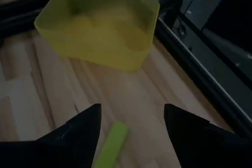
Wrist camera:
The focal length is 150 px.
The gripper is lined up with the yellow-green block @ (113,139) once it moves 1 in left and 4 in down.
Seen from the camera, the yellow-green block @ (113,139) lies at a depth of 8 in.
